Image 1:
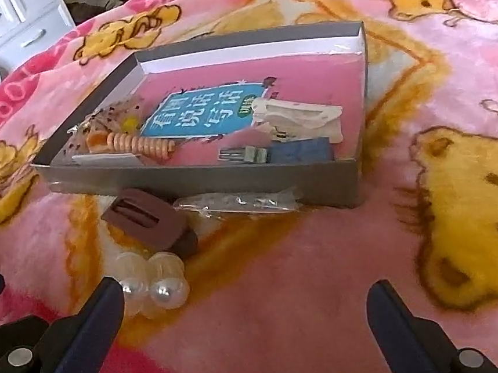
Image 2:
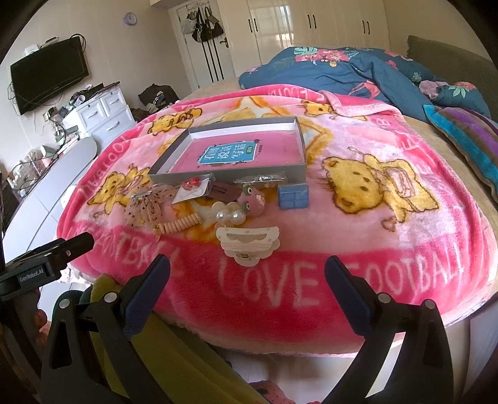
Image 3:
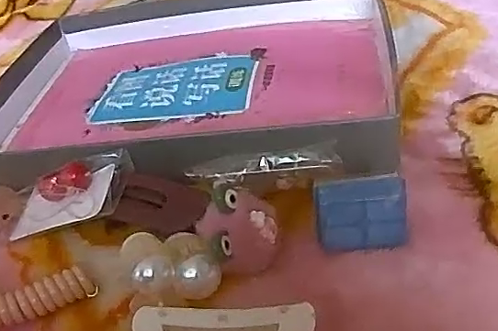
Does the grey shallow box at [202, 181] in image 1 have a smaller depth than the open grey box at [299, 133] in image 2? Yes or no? Yes.
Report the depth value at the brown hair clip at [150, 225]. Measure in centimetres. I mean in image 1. Around 23.2 centimeters.
